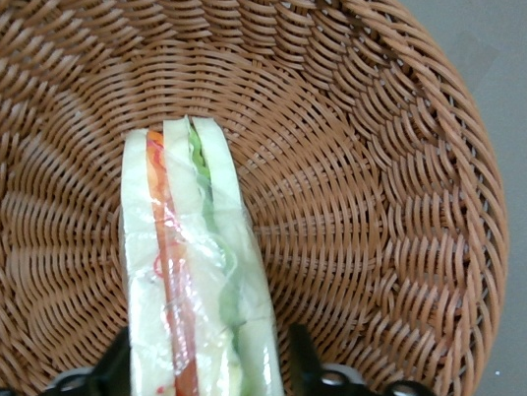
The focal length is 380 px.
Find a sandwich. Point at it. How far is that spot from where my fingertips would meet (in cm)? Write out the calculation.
Where the fingertips would meet: at (210, 323), depth ~ 16.3 cm
Sandwich: at (192, 274), depth ~ 13.1 cm
Ahead = object depth - fingertip depth = 13.1 - 16.3 = -3.2 cm
Right of the fingertips ~ -0.4 cm
Down from the fingertips ~ -2.7 cm
Straight-line distance = sqrt(ahead**2 + right**2 + down**2) = sqrt((-3.2)**2 + (-0.4)**2 + (-2.7)**2) = 4.2 cm
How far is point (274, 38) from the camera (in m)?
0.194
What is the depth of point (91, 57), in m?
0.206
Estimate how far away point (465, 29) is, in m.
0.210
